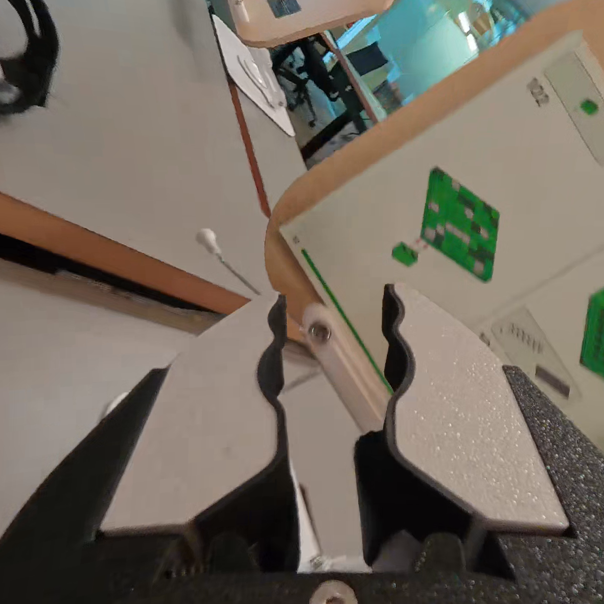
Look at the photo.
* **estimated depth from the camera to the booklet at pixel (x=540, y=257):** 20.0 centimeters.
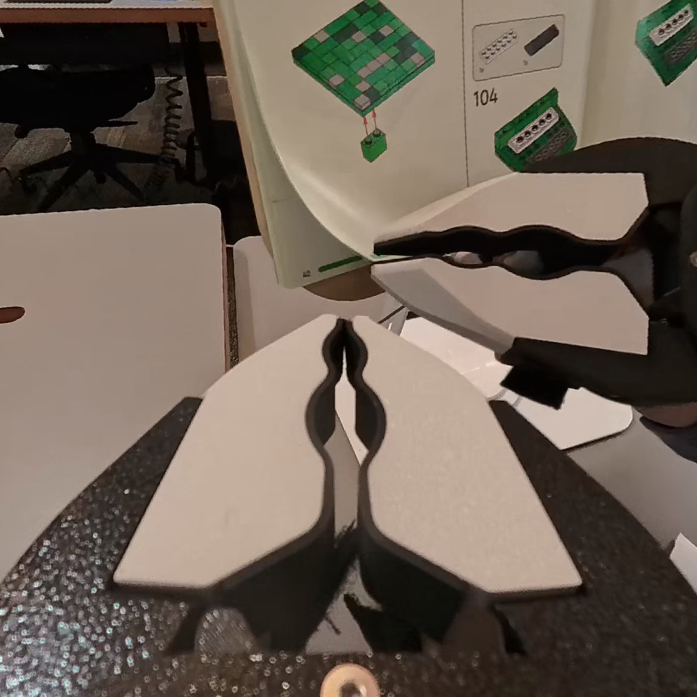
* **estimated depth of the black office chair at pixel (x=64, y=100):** 170.9 centimeters.
